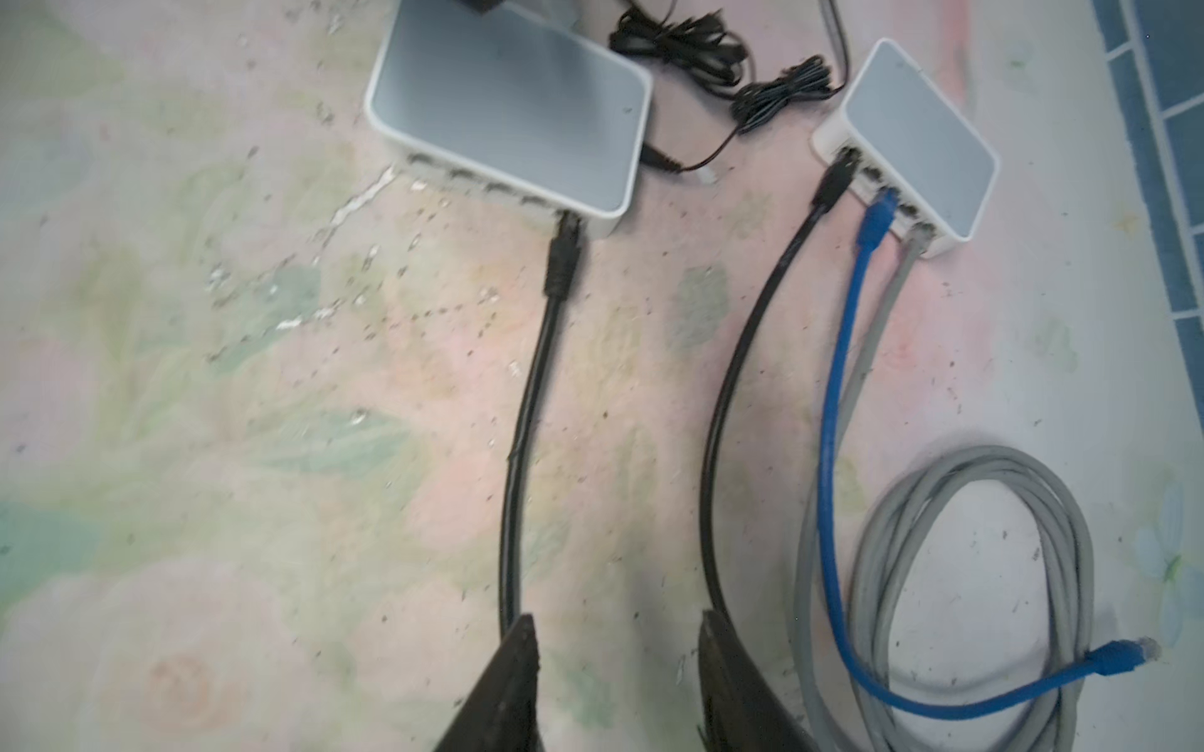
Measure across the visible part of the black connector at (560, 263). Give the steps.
True size ≈ 3.5 cm
Edge pixels: (552, 299), (573, 214)
Size in the image = √((573 − 552)² + (299 − 214)²) = 88 px
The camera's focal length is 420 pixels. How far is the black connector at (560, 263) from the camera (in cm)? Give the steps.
Depth = focal length × true size / size in the image = 420 × 3.5 / 88 = 16.7 cm
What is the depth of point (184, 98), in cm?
15.6
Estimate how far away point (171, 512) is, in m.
0.147
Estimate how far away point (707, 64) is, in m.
0.193
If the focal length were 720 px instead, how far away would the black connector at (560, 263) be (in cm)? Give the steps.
Depth = focal length × true size / size in the image = 720 × 3.5 / 88 = 28.6 cm
